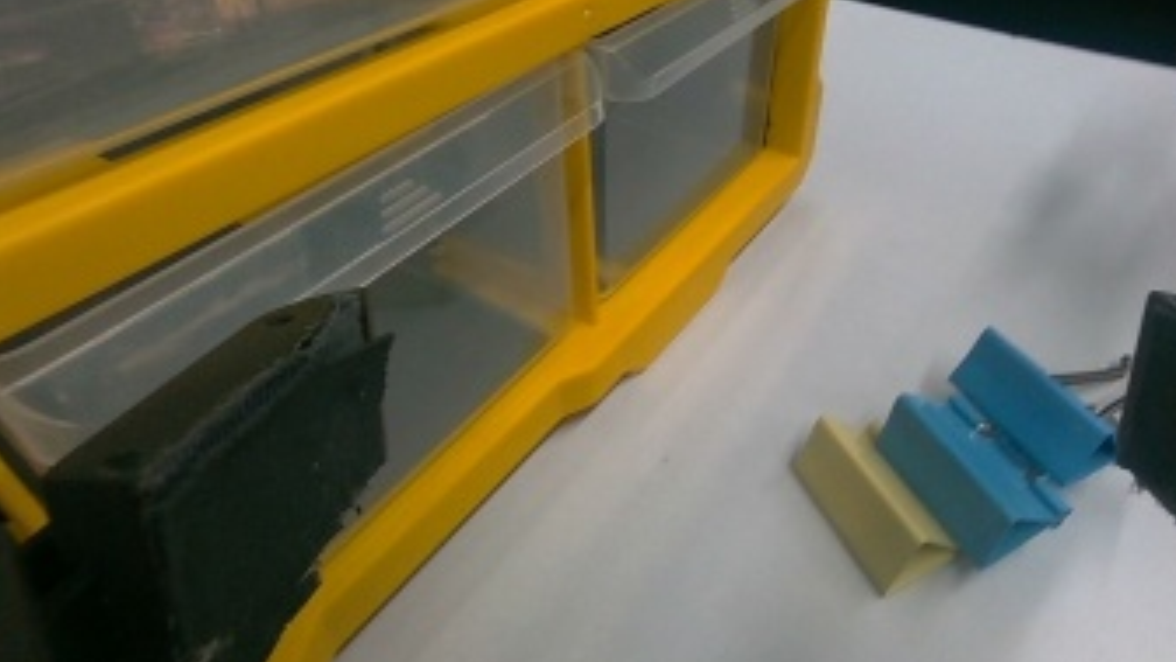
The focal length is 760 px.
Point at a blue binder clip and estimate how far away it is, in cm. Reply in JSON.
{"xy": [985, 450], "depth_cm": 19.4}
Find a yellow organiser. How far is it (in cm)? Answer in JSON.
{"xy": [390, 71], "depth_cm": 12.6}
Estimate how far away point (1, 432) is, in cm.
9.2
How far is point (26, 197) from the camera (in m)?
0.091
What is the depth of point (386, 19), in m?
0.127
